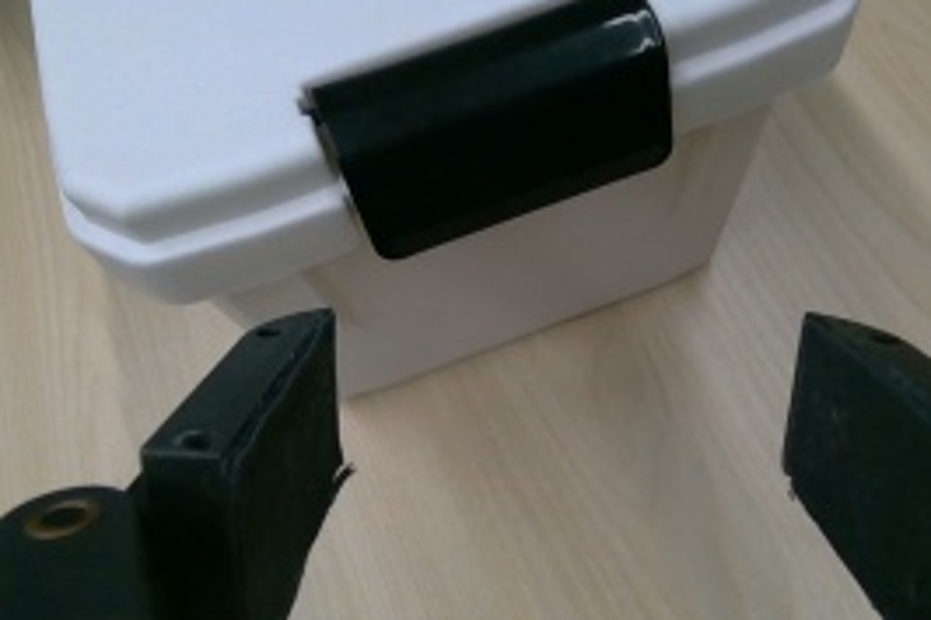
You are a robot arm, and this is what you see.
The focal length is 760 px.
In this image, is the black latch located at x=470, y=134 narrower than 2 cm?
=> No.
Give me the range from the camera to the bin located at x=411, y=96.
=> About 14.6 cm.
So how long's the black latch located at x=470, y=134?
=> About 6.5 cm.
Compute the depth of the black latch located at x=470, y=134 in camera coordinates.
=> About 14.6 cm.
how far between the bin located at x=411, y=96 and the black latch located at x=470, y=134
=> About 1.4 cm.
